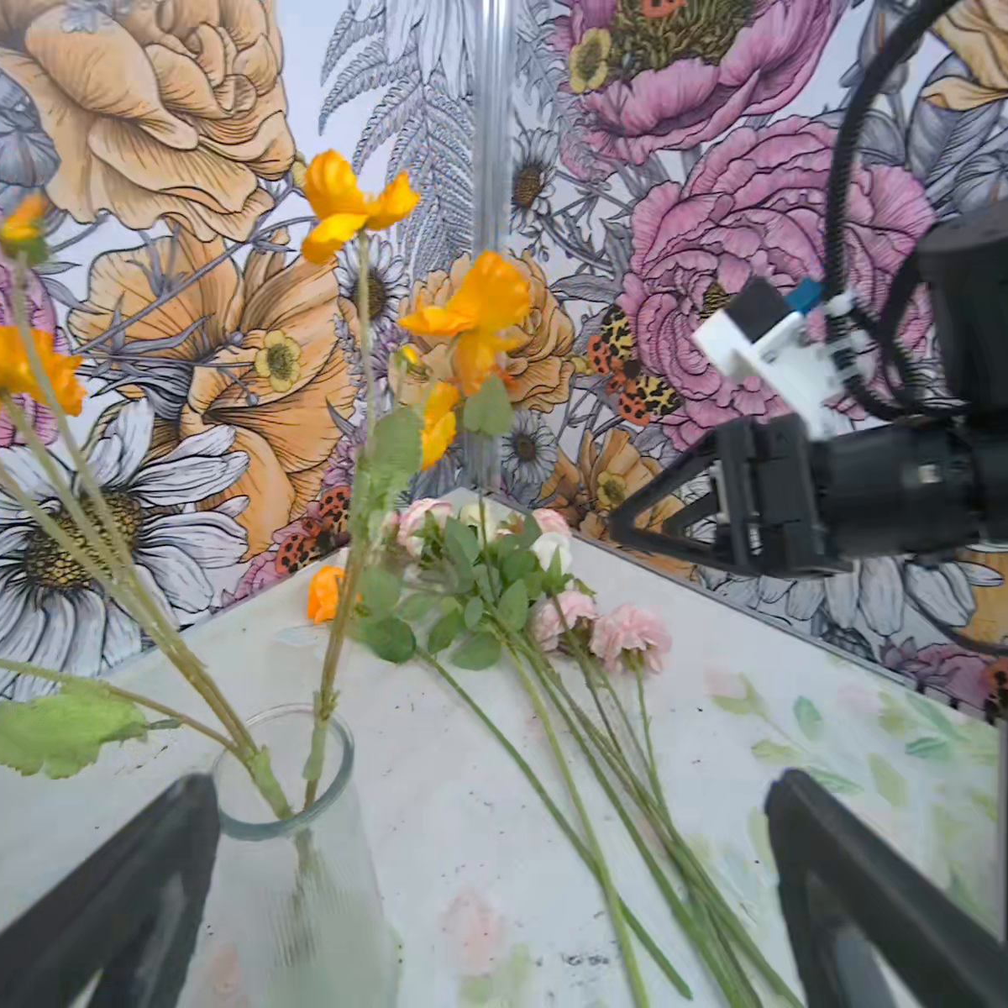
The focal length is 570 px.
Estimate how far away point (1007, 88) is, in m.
0.467
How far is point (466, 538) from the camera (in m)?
0.615
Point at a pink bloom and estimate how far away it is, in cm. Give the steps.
Location: (629, 635)
Edge pixels: (592, 638), (669, 638)
Size in the image = 669 - 592 = 77 px
Actual size ≈ 7.6 cm
Distance from the camera = focal length · actual size / size in the image = 570 · 7.6 / 77 = 56.3 cm
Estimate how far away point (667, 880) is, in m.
0.414
